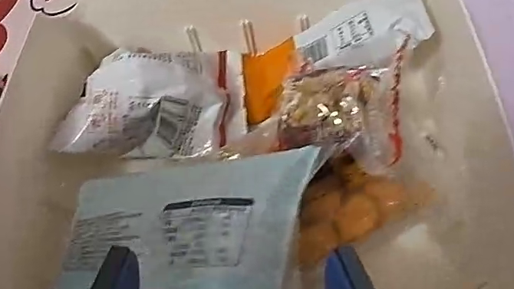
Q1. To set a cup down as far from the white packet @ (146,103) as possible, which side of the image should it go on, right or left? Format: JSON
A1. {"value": "right"}

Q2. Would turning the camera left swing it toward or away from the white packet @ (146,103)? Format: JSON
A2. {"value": "toward"}

